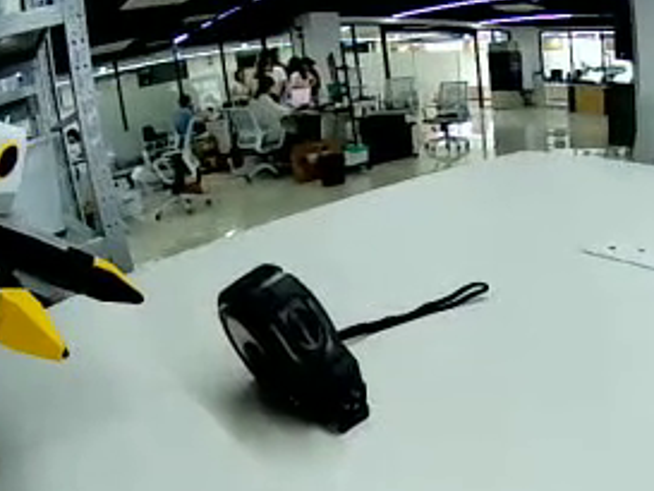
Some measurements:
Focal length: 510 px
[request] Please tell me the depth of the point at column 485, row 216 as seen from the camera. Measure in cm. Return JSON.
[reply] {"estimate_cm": 66.1}
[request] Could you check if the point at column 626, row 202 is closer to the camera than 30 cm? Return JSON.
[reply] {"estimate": false}
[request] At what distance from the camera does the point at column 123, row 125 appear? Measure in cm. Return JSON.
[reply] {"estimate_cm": 549.4}
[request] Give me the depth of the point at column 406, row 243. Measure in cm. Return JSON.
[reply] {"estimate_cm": 60.0}
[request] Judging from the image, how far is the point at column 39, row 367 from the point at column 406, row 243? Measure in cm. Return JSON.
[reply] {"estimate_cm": 42.9}
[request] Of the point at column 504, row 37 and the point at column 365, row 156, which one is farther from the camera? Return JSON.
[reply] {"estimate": "point at column 504, row 37"}
